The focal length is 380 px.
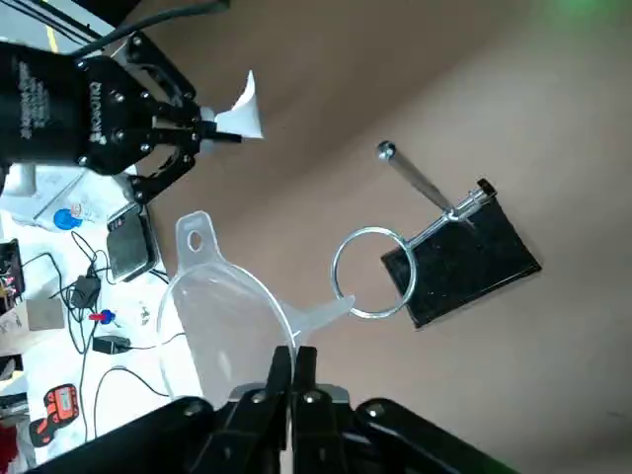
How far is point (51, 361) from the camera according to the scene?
111.3 centimetres

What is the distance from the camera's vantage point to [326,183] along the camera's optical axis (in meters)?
0.743

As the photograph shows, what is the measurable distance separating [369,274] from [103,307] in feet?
2.488

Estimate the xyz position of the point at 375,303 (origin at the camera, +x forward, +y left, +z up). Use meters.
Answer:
(0.673, -0.102, -0.107)

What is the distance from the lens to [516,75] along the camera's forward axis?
60.1 cm

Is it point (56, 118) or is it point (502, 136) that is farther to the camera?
point (502, 136)

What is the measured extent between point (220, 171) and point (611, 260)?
0.743 m

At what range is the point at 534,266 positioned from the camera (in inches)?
21.92

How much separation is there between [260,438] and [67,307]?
1247 millimetres

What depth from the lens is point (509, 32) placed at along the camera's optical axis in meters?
0.613

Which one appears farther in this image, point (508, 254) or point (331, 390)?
point (508, 254)

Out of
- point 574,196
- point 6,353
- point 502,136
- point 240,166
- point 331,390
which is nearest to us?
point 331,390

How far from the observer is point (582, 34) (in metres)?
0.564

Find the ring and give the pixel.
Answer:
[367,272]

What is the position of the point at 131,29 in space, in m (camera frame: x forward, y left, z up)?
(0.342, 0.167, 0.192)

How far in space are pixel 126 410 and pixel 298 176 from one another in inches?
28.52

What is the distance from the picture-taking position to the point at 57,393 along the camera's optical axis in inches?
40.84

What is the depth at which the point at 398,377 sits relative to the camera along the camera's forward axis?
0.642 meters
